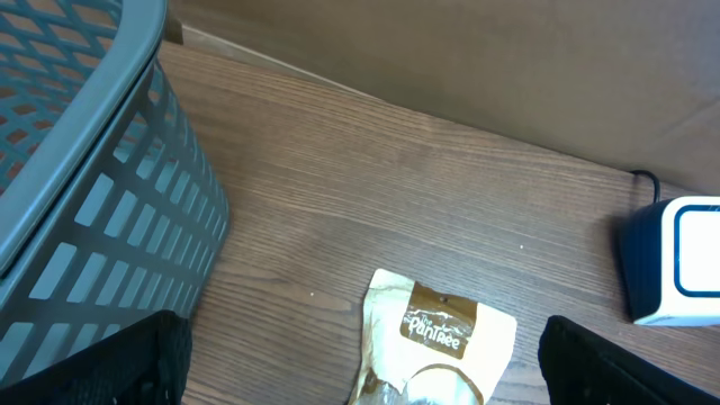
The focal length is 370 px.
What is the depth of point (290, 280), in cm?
39.8
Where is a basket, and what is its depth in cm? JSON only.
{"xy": [116, 217], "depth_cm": 19.3}
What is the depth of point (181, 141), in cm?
23.9
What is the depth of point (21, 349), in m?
0.16
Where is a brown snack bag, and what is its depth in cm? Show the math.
Pixel: (439, 338)
Endpoints: (362, 336), (509, 357)
Span in pixels = sqrt((509 - 362)^2 + (357 - 336)^2) = 148 px
Actual span ≈ 14.8 cm
Distance from the camera = focal length * actual span / span in pixels = 370 * 14.8 / 148 = 37.0 cm
